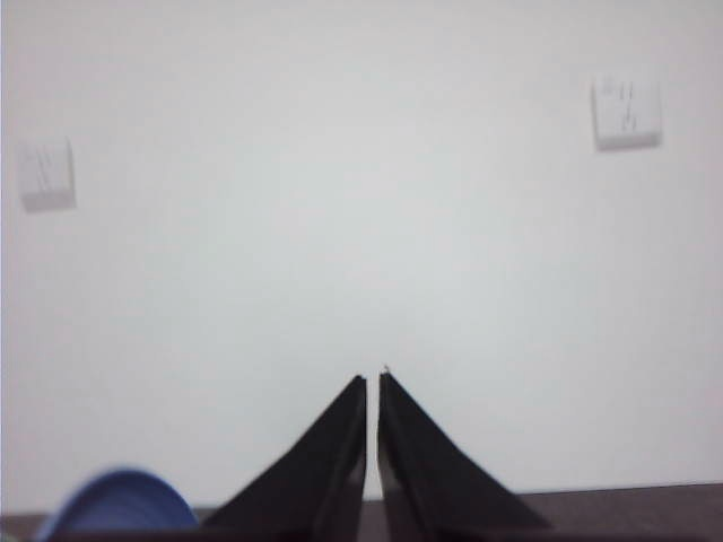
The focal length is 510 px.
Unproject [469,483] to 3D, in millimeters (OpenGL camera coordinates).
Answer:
(14, -31, -75)

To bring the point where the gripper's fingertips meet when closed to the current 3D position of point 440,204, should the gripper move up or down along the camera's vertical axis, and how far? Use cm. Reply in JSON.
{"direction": "up", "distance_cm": 12.5}

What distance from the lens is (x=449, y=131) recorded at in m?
0.749

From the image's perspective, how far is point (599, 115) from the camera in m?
0.734

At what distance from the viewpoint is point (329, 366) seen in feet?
2.470

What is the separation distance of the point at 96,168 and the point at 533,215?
0.662m

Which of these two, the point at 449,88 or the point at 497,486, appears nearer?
the point at 497,486

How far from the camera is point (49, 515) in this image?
772mm

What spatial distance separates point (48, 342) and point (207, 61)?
494 mm

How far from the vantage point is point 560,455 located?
2.373 feet

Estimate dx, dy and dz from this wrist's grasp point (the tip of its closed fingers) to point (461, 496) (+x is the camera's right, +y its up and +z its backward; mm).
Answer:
(12, -2, 51)

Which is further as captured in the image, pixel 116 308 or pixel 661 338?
pixel 116 308

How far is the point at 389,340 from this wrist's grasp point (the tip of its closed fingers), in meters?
0.630

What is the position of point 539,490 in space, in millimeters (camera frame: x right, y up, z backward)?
(239, -314, -725)

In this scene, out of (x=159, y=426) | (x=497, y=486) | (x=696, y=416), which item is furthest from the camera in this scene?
(x=159, y=426)

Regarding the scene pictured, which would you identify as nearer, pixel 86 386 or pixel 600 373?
pixel 600 373

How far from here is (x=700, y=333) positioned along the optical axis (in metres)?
0.714

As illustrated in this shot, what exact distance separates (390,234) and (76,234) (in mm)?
482

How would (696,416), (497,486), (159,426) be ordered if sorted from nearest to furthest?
(497,486)
(696,416)
(159,426)

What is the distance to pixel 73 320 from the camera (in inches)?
30.80

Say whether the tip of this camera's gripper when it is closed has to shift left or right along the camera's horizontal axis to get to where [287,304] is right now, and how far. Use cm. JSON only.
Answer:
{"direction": "left", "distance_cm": 12.5}

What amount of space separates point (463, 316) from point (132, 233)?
51.4 centimetres

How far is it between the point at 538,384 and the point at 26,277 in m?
0.788

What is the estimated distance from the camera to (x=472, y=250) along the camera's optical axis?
2.438 ft

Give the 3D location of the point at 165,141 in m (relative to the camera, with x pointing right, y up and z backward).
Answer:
(-0.311, 0.194, -0.777)

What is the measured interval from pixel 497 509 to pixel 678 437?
0.787 meters

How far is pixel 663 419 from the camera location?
712 mm
